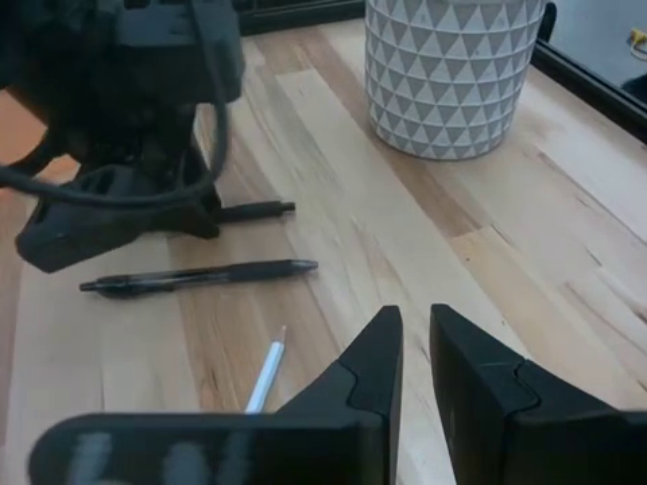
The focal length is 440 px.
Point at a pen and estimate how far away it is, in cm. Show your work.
Location: (124, 284)
Endpoints: (81, 290), (316, 267)
Apparent span = sqrt((316 - 81)^2 + (290 - 267)^2) = 236 px
Real span: about 14.2 cm
Distance from the camera = focal length * real span / apparent span = 440 * 14.2 / 236 = 26.5 cm
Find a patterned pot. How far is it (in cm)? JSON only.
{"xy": [448, 49], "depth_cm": 29.3}
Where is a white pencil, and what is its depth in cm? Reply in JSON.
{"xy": [278, 348], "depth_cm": 24.1}
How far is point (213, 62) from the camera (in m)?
0.209
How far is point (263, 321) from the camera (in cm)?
25.8
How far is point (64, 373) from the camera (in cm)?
23.2
